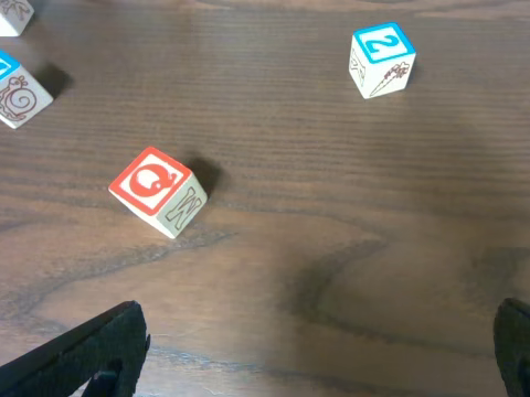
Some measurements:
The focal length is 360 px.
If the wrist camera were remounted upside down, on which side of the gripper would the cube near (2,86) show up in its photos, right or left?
Right.

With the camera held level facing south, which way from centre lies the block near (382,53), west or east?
West.

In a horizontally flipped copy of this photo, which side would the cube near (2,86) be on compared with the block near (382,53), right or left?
Right.

